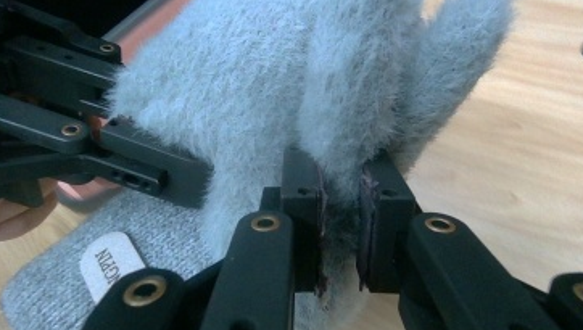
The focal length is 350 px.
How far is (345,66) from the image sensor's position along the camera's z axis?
0.08 metres

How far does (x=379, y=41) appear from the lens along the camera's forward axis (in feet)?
0.27

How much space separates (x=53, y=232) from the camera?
0.35m

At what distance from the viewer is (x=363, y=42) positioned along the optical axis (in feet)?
0.27

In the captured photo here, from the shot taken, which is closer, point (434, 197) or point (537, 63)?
point (434, 197)

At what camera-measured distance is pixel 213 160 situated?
99mm

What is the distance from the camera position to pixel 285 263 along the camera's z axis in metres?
0.06

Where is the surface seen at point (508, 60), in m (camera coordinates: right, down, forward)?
(0.195, -0.094, 0.306)

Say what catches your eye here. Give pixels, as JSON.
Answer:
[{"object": "label", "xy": [108, 264]}]

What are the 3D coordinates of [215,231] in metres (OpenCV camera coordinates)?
(-0.024, 0.021, 0.111)

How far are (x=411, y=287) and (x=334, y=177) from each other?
0.03 m

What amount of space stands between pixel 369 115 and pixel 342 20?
0.079ft

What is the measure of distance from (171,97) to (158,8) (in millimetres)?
340

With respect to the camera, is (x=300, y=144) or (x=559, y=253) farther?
(x=559, y=253)

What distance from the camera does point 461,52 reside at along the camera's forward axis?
3.27 inches

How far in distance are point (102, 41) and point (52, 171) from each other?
71 millimetres

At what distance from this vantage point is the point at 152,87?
0.410 ft

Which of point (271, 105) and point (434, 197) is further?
point (434, 197)
